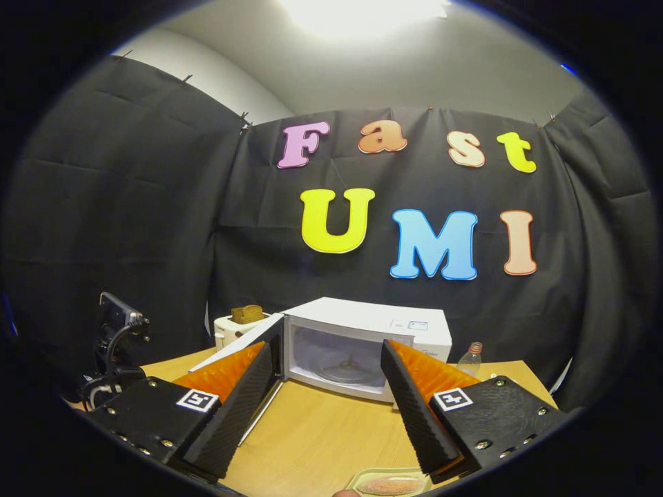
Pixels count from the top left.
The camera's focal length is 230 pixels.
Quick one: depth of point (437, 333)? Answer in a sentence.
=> In this image, the depth of point (437, 333) is roughly 40.7 centimeters.
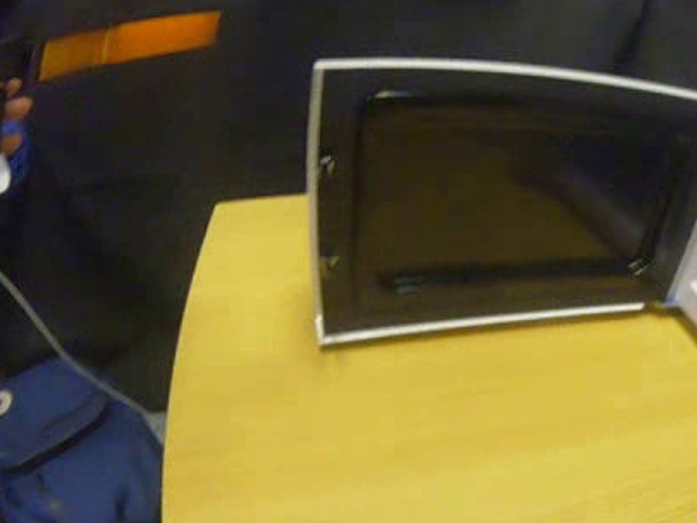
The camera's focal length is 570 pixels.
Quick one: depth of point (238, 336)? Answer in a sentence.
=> In this image, the depth of point (238, 336) is roughly 49.0 centimeters.
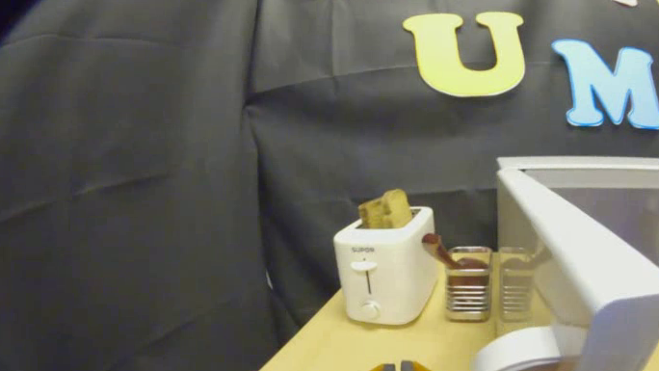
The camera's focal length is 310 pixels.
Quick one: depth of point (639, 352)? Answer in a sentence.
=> In this image, the depth of point (639, 352) is roughly 4.7 centimeters.
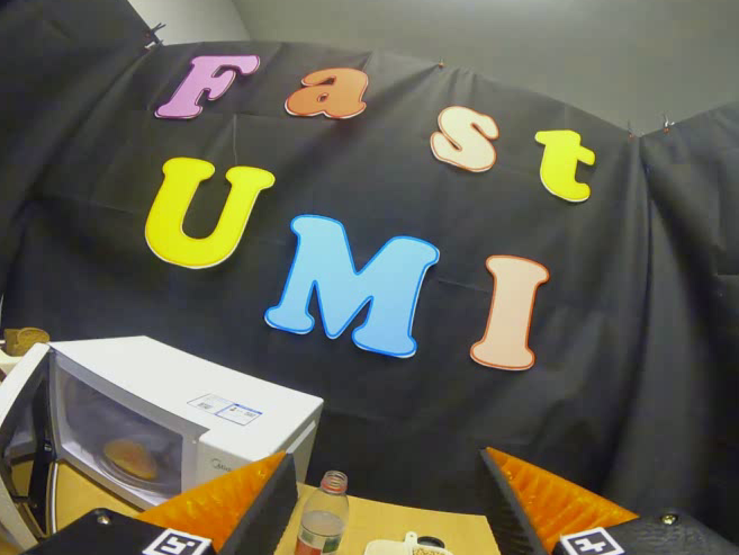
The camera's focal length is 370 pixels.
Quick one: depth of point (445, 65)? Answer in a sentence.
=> In this image, the depth of point (445, 65) is roughly 94.8 centimeters.
